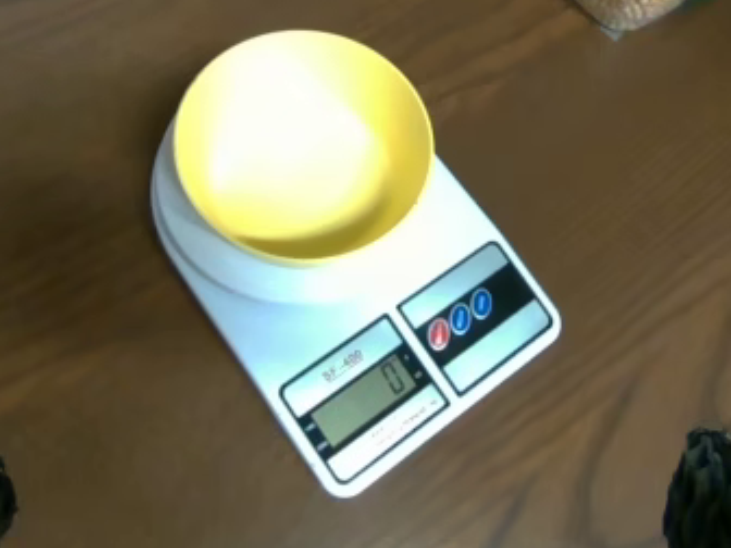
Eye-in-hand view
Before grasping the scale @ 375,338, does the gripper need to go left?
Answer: No.
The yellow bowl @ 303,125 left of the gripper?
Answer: Yes.
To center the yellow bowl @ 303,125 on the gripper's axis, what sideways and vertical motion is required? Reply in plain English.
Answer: It's 2.2 centimeters left and 4.1 centimeters down in the gripper's frame.
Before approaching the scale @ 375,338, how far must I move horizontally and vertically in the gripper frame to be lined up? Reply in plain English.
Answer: To line the gripper up with the scale @ 375,338 in its own frame, it should move 1.5 centimeters right and 13.2 centimeters down.
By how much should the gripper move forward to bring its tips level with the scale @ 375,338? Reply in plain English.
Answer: Estimated 22.6 centimeters.
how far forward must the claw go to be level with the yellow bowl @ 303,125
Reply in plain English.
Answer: Around 28.9 centimeters forward.
